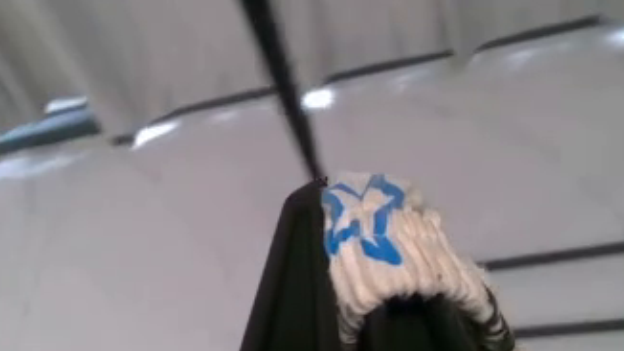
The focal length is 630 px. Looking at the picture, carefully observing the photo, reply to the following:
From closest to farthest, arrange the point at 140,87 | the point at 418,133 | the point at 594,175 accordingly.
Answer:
1. the point at 594,175
2. the point at 418,133
3. the point at 140,87

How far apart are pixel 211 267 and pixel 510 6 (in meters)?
0.96

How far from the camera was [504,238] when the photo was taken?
1242 mm

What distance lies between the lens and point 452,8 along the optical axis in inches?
59.49

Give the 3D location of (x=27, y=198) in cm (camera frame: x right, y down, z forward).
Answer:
(-78.6, 6.5, 167.4)

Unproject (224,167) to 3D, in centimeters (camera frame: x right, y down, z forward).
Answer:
(-22.1, -1.6, 157.4)

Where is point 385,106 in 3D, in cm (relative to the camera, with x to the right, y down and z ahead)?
(18.5, -17.0, 158.7)

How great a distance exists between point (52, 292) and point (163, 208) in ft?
1.08

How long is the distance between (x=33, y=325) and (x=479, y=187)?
41.16 inches

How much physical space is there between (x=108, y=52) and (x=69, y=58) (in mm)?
103

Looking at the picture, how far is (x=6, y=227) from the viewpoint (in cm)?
161.7

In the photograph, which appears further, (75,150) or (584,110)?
(75,150)

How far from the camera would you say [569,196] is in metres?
1.27

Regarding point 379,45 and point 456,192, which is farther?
point 379,45

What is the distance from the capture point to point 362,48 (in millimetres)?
1656

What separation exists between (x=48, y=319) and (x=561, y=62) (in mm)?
1356

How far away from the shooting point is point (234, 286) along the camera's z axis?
131.4 cm

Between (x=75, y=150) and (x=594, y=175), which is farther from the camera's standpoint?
(x=75, y=150)

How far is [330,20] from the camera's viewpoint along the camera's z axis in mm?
1605

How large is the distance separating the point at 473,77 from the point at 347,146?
0.36 meters

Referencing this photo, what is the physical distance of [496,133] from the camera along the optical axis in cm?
144.0

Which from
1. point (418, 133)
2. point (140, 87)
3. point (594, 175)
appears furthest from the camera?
point (140, 87)

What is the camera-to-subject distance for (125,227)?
4.964ft
